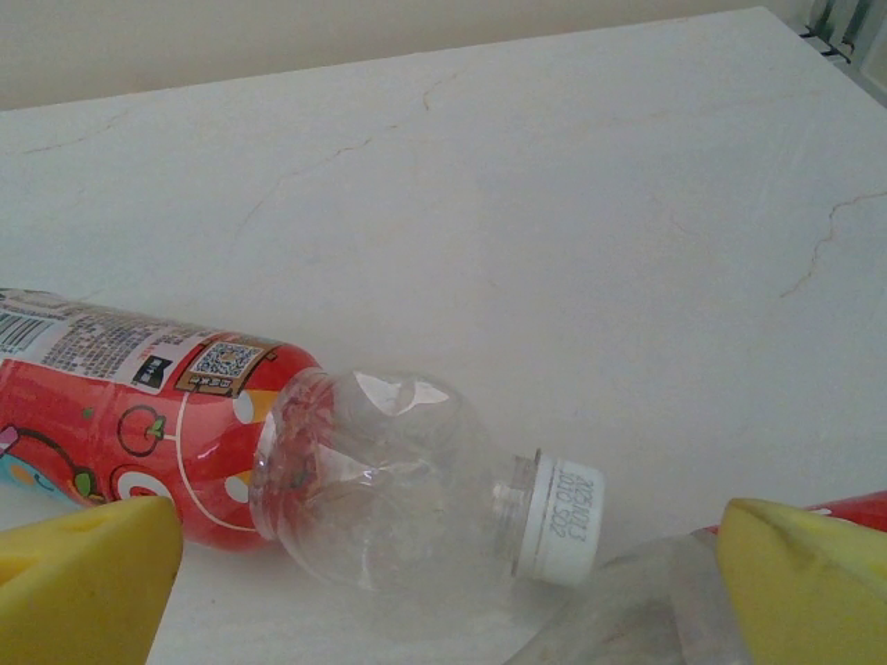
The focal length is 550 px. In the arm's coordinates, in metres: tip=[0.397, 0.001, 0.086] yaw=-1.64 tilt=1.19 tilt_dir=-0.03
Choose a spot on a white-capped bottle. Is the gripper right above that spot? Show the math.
White-capped bottle: pixel (374, 478)
Going straight down, the gripper lands at: (472, 628)
Gap right in the picture ~ -0.021 m
Gap up in the picture ~ 0.023 m
Picture right, in the arm's axes = (cos(yaw), sin(yaw)) = (cos(-1.64), sin(-1.64)) = (-0.069, -0.998)
Picture up, in the arm's axes = (-sin(yaw), cos(yaw)) = (0.998, -0.069)
Move = gap right * picture right + gap up * picture up = -0.021 * (-0.069, -0.998) + 0.023 * (0.998, -0.069) = (0.024, 0.019) m
New position = tip + move = (0.397, 0.001) + (0.024, 0.019) = (0.421, 0.020) m
Length of the move = sqrt(0.024**2 + 0.019**2) = 0.031 m
Lined up (within 0.02 m)? 0.031 >= 0.02, so no
